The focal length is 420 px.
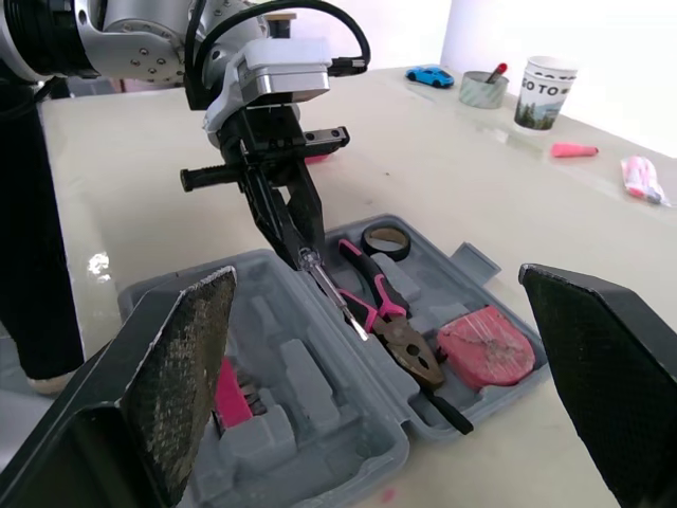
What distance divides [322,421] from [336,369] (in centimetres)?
3.7

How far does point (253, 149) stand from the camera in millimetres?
244

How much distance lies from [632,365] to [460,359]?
220 millimetres

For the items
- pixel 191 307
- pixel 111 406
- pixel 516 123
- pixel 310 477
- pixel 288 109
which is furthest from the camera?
pixel 516 123

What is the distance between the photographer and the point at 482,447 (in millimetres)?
244

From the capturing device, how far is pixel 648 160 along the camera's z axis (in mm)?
564

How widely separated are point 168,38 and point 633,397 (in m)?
0.303

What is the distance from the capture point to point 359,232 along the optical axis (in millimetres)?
376

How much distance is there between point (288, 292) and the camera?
31.2 centimetres

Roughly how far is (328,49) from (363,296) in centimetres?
17.6

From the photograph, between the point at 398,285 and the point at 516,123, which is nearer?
the point at 398,285

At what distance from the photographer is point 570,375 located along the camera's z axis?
81mm

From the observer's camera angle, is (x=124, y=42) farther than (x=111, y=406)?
Yes

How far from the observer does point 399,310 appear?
30.0cm

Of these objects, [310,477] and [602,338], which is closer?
[602,338]

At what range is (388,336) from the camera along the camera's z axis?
28.5 cm

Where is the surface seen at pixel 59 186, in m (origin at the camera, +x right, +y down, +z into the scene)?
(-0.306, -0.074, 0.446)

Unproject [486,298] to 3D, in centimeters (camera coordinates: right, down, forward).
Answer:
(11.6, 3.5, 31.8)

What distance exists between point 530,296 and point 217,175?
21.5 cm

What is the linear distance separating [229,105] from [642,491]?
24.5cm

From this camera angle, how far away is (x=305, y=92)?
21.6 cm

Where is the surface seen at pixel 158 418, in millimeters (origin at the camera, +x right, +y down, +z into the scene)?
(-27, 25, 62)

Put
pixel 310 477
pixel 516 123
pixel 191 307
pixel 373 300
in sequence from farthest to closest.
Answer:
pixel 516 123 → pixel 373 300 → pixel 310 477 → pixel 191 307
